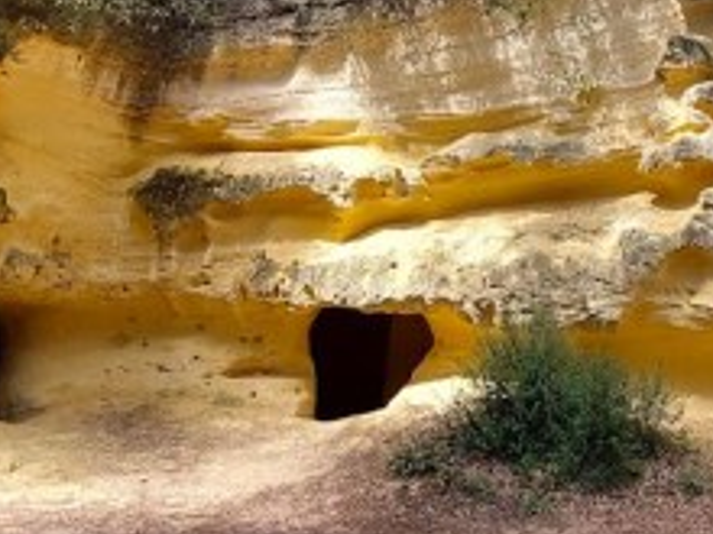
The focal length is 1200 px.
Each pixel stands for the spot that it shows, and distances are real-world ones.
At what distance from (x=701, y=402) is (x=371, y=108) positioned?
3.99 metres

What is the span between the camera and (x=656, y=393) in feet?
28.3

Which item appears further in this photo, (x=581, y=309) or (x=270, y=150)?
(x=270, y=150)

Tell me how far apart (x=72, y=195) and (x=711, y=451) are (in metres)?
6.20

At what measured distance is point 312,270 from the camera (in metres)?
10.9

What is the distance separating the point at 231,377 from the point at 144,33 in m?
3.34

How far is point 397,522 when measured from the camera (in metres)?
7.81

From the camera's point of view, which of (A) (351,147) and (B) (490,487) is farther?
(A) (351,147)

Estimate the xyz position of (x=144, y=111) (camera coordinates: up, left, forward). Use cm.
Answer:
(148, 199, 1157)

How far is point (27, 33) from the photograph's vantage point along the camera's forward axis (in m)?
10.7

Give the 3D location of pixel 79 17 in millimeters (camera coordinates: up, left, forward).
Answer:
(2228, 2441, 10891)

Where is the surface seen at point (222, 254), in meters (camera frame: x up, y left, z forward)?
(0.13, 1.22, 11.28)

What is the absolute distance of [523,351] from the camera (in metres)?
8.68

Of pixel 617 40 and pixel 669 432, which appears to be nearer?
pixel 669 432

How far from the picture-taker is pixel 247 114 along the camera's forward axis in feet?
37.5

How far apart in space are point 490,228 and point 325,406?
12.6 ft

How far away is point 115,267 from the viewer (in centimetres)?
1136

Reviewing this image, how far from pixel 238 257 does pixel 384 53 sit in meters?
2.32

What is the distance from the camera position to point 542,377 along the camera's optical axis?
28.0 ft

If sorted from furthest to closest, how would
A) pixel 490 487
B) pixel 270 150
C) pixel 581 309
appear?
pixel 270 150
pixel 581 309
pixel 490 487

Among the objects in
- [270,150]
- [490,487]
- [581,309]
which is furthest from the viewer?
[270,150]

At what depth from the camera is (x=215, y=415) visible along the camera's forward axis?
1074 centimetres

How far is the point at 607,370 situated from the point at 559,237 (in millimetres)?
1751
